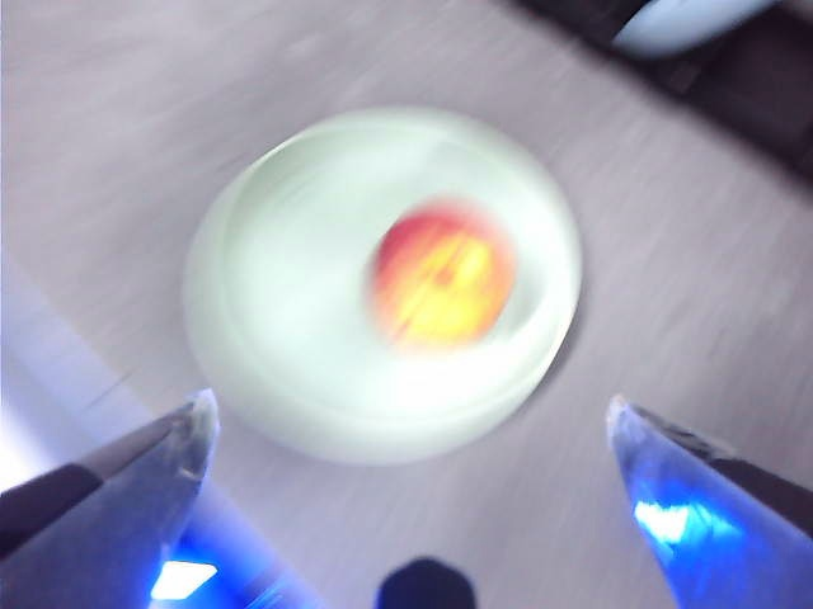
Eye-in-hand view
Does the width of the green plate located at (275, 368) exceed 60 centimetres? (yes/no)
no
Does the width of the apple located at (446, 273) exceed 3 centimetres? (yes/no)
yes
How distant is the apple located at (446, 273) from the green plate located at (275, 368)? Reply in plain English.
~11.7 centimetres
